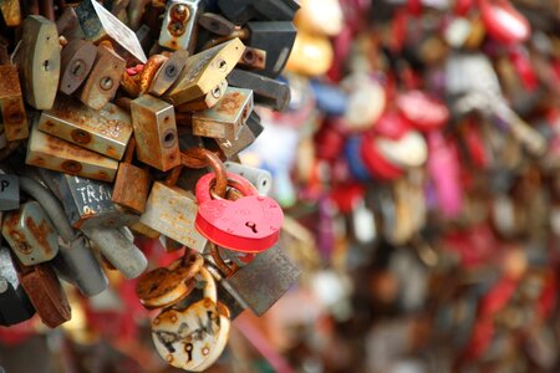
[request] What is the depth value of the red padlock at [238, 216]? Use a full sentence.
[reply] Looking through the camera, the red padlock at [238, 216] is about 881 millimetres away.
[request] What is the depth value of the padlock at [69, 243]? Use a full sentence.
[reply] Looking through the camera, the padlock at [69, 243] is about 935 millimetres away.
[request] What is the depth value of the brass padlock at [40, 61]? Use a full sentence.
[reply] Looking through the camera, the brass padlock at [40, 61] is about 878 millimetres away.
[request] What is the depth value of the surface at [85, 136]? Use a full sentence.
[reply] Looking through the camera, the surface at [85, 136] is about 908 millimetres away.
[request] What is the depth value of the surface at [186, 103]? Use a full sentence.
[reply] Looking through the camera, the surface at [186, 103] is about 915 millimetres away.
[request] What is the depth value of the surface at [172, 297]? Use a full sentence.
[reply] Looking through the camera, the surface at [172, 297] is about 947 millimetres away.
